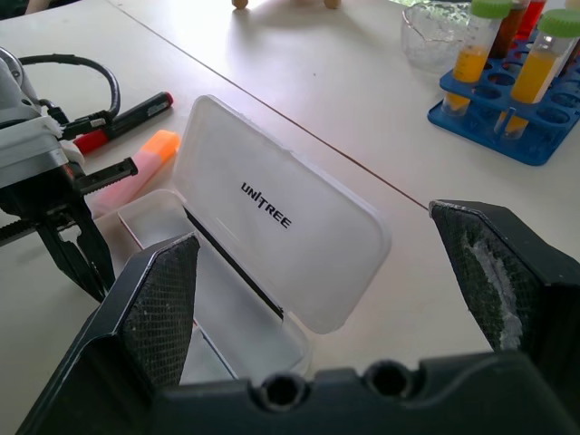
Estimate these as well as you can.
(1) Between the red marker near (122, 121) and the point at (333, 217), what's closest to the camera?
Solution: point at (333, 217)
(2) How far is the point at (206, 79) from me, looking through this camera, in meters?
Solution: 0.470
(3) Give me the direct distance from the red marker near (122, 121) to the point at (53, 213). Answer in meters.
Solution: 0.194
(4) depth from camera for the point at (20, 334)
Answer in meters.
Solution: 0.238
